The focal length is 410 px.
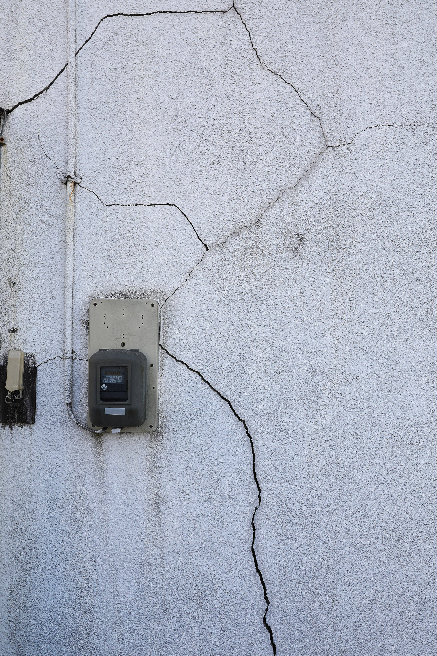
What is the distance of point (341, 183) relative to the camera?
158 centimetres

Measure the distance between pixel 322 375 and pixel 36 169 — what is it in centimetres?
136

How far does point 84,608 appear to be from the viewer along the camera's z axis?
1553mm

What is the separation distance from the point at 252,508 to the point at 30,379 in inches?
38.8

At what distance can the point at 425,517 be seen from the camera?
1.56m

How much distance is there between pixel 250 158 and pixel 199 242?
1.24 feet

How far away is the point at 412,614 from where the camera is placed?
156 cm

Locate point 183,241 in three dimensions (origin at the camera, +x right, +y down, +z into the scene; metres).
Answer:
(-0.13, -0.33, 1.58)

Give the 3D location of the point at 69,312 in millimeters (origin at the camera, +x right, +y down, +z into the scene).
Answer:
(-568, -60, 1573)

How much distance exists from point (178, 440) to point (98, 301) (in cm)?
61

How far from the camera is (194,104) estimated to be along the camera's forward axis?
1.57m

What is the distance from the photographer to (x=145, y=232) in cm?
158

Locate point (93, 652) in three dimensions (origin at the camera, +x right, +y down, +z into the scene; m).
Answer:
(-0.47, 1.22, 1.55)

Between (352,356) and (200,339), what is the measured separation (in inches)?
23.0

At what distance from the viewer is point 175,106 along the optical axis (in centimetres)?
157

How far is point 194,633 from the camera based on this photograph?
1545mm

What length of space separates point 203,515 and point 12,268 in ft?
3.94

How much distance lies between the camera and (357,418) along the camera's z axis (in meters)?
1.57
